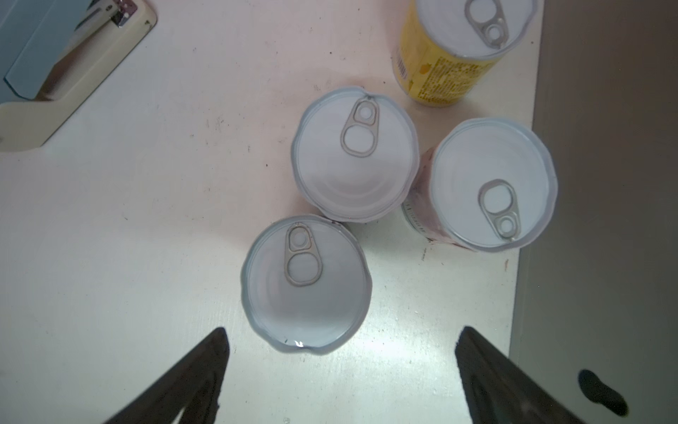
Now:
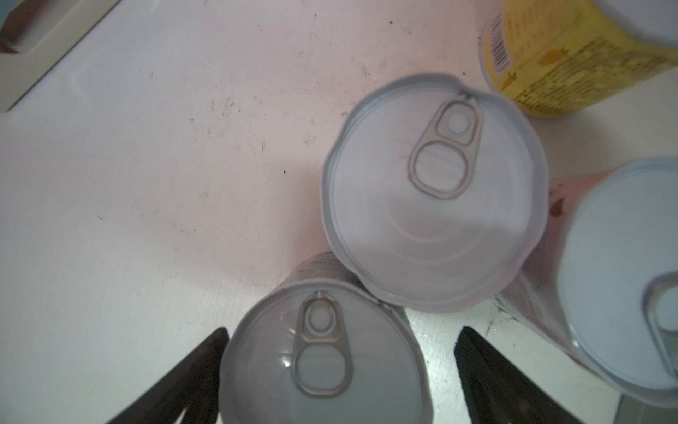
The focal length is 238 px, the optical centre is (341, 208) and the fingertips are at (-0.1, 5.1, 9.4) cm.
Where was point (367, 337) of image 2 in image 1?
[329, 245]
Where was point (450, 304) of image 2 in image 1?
[375, 218]
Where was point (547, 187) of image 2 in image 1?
[417, 142]
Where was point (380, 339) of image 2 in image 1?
[336, 244]
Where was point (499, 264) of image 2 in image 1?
[400, 189]
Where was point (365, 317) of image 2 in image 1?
[326, 233]
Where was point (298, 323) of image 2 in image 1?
[286, 243]
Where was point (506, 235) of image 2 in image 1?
[401, 173]
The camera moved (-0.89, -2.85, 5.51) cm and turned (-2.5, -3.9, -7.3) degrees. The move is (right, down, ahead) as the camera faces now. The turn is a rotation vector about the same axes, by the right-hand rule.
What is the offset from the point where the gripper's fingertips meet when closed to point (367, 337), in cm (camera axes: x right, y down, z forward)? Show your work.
In image 1: (329, 245)
Lens distortion: small
With the camera's turn undone = (329, 245) rotated by (2.5, 3.9, 7.3) degrees = (341, 234)
Parallax in y = 234 − 337 = -103 px
Pixels from centre = 234 − 208 = 26 px
Depth = (focal length × move down − pixels from centre × move ahead) / parallax = (238 × (-2.85) − 26 × 5.51) / (-103) = (-678.3 − 143.26) / (-103) = -821.56 / (-103) = 8.0 cm
Right of the camera ≈ 0.9 cm
Down from the camera ≈ 4.1 cm
From the fingertips = (right, down, depth) − fingertips = (0.9, 4.1, 8.0) − (-0.1, 5.1, 9.4) = (1.0, -1.0, -1.4) cm
Between the fingers? maybe
